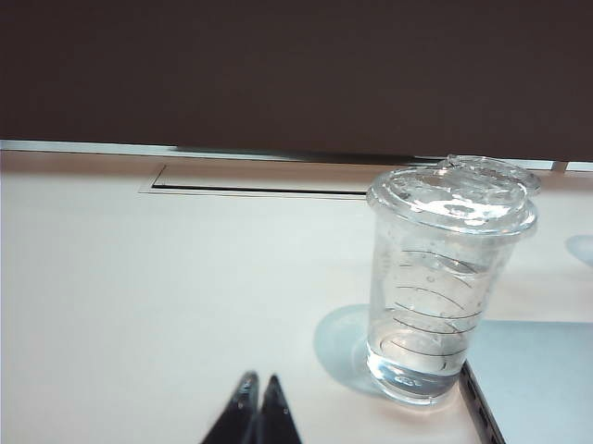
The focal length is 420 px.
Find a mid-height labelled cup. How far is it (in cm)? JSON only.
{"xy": [451, 222], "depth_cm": 22.4}
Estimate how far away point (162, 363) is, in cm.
31.5
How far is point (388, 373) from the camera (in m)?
0.292
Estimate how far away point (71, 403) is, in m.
0.279
